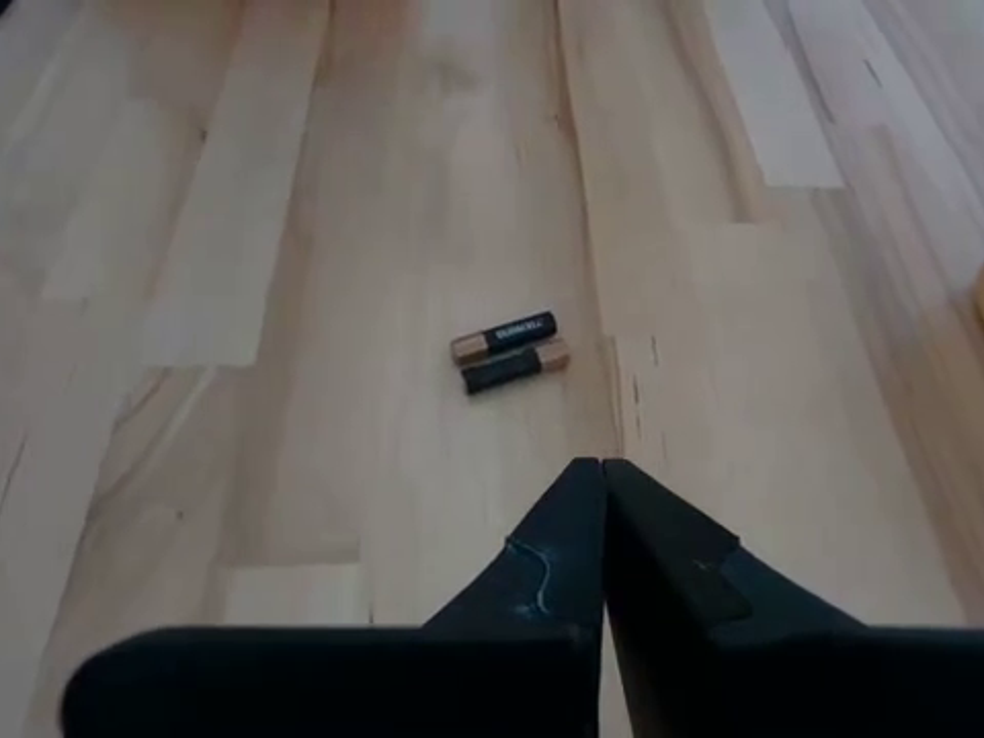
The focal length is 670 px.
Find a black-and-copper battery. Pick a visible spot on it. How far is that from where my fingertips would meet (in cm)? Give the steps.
Where the fingertips would meet: pixel (594, 487), depth: about 10.9 cm
Black-and-copper battery: pixel (540, 359), depth: about 26.1 cm
Ahead = object depth - fingertip depth = 26.1 - 10.9 = 15.2 cm
Right of the fingertips: about -0.6 cm
Down from the fingertips: about -2.4 cm
Total distance = sqrt(ahead^2 + right^2 + down^2) = sqrt(15.2^2 + (-0.6)^2 + (-2.4)^2) = 15.4 cm
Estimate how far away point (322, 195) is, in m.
0.310
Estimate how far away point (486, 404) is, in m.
0.256
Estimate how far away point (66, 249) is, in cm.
28.4
